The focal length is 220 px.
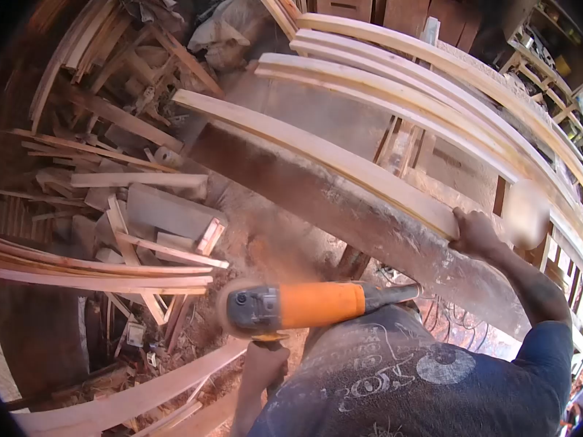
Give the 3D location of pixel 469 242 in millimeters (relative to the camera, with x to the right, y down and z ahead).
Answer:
(337, 43, 323)

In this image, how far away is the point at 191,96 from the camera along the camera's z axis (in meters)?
0.567

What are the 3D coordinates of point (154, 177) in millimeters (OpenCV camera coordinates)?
(-960, -292, 1344)

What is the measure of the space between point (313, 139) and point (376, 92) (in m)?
0.248

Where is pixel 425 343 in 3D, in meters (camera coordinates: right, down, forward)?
(0.175, 0.163, 0.221)

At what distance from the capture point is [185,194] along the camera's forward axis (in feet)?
4.675

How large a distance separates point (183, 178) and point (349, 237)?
53.56 inches

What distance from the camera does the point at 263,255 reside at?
56.35 inches

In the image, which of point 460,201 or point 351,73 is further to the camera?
point 351,73

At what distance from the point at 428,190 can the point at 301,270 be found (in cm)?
98.2

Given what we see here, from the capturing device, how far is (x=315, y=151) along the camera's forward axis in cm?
55.4

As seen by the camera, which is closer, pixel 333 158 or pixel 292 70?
pixel 333 158

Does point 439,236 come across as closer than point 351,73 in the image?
Yes

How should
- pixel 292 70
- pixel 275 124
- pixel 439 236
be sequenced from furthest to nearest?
pixel 292 70 → pixel 275 124 → pixel 439 236

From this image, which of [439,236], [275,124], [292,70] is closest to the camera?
[439,236]

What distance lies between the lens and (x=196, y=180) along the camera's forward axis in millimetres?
1507

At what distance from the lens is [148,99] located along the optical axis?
135.1 centimetres

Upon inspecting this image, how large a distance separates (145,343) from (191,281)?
90.9cm

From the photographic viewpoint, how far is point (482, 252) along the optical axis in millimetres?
302

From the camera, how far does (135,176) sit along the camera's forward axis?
1.280 meters

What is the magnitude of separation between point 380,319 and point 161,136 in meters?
1.867

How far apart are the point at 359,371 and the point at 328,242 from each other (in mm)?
1168

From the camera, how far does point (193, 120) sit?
1.700 metres
